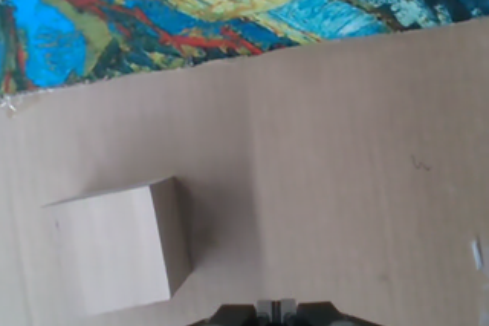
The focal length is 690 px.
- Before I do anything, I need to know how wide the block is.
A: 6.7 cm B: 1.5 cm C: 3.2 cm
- A
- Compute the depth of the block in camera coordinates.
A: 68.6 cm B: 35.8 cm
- B
